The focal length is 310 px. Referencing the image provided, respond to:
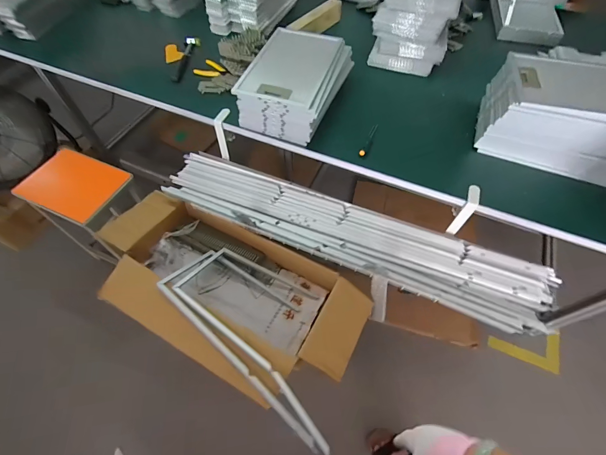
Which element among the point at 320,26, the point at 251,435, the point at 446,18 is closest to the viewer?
the point at 446,18

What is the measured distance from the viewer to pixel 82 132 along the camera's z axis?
155.7cm

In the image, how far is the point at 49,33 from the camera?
3.849 ft

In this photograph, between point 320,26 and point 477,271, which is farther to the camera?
point 320,26

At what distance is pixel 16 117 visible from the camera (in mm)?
1420

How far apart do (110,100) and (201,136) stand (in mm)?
539

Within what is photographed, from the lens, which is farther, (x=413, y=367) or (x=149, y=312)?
(x=413, y=367)

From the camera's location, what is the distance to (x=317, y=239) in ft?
2.895

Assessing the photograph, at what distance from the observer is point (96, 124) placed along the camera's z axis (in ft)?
5.220

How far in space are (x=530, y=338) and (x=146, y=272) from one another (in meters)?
1.438

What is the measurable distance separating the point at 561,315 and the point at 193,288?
1.336m

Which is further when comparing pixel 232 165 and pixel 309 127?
pixel 232 165

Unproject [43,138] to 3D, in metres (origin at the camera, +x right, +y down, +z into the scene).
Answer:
(-1.275, -0.436, 1.516)

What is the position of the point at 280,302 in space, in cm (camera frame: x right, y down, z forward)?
(-6.8, 22.6, 92.5)

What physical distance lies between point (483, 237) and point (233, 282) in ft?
4.464

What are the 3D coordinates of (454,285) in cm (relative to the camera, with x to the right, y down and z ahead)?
(40.0, 15.1, 81.3)

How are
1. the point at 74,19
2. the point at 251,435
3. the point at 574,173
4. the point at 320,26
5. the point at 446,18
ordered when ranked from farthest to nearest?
the point at 74,19
the point at 320,26
the point at 251,435
the point at 446,18
the point at 574,173

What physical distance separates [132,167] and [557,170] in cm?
178.7

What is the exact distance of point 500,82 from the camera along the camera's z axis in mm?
783

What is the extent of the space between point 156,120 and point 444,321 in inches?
74.68

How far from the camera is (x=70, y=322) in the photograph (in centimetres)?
105.8

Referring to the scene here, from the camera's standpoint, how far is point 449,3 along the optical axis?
2.765ft

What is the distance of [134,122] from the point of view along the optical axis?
1.774 m
